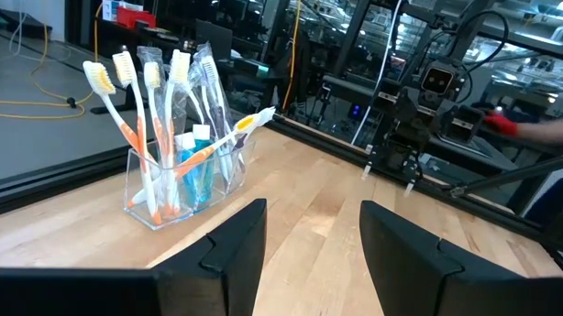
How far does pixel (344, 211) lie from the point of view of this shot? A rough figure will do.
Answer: 52 cm
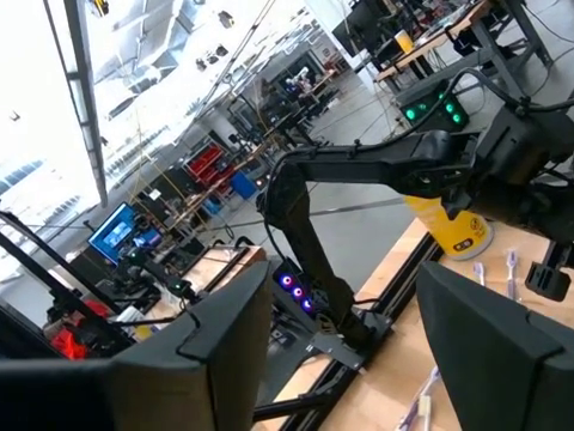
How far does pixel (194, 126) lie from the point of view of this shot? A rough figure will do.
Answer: 537 cm
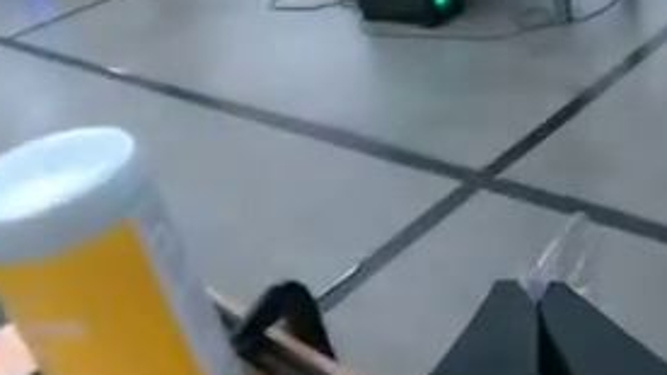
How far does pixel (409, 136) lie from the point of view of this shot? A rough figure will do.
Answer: 267 cm
